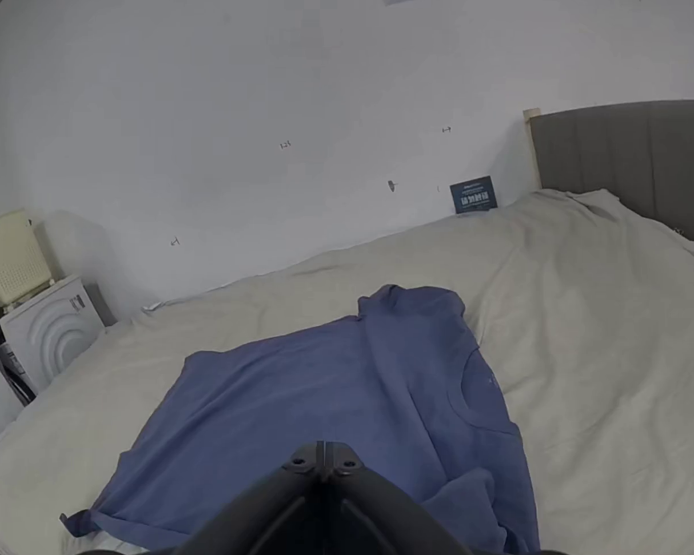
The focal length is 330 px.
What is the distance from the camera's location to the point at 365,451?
340 mm

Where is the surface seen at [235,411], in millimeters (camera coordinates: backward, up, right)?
(-472, -215, -178)

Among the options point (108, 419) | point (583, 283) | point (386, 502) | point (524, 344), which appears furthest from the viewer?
point (108, 419)

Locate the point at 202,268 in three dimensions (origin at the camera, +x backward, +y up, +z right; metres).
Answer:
(-1.381, 0.049, -0.655)

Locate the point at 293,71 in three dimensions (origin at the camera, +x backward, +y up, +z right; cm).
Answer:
(-109.3, 80.2, -19.1)

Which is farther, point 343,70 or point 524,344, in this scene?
point 343,70

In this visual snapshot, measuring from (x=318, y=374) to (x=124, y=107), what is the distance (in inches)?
58.67

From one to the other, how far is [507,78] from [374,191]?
28.75 inches

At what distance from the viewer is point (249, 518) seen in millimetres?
59

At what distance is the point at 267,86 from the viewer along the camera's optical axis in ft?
3.657

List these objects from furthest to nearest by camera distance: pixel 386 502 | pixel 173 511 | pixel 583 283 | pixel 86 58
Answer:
pixel 86 58 > pixel 583 283 > pixel 173 511 > pixel 386 502

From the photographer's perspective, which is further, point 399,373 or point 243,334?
point 243,334

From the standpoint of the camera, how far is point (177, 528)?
10.79 inches

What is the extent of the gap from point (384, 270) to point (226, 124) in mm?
895

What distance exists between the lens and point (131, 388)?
0.643 m

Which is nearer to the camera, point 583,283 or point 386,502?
point 386,502

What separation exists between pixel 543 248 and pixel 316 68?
1.013 meters

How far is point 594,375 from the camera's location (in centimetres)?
31.1

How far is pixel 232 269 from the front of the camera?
1374 millimetres

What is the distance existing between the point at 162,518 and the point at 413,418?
1.144ft

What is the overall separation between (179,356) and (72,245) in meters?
1.334

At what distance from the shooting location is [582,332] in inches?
14.87

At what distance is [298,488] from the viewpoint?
75 millimetres
